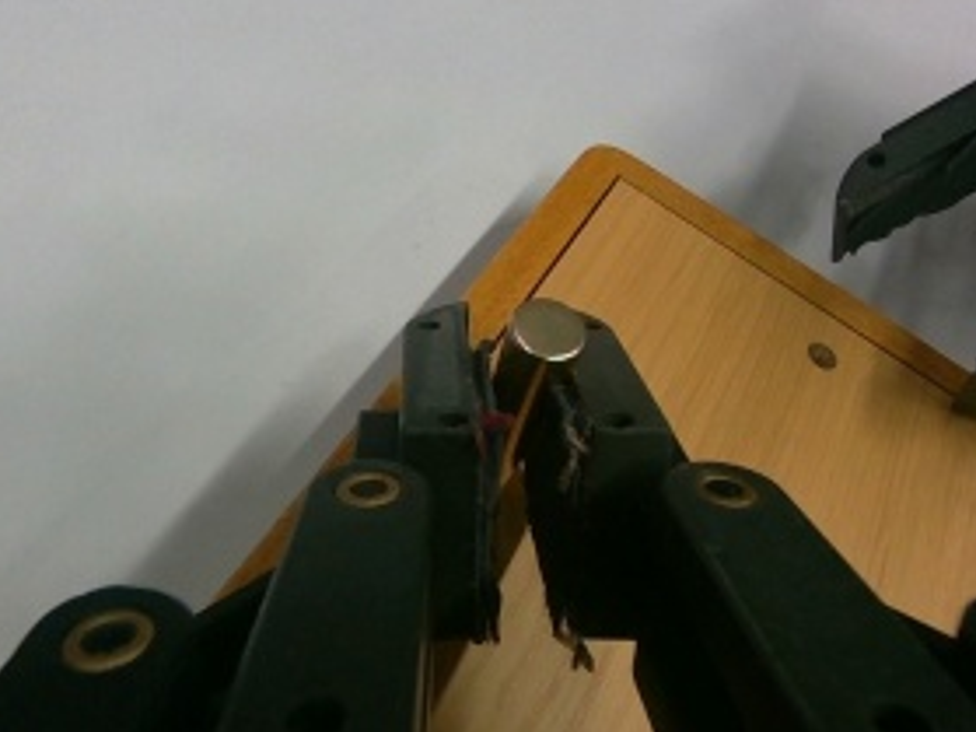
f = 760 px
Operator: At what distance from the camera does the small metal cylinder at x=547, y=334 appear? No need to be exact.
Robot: It's 3 inches away.
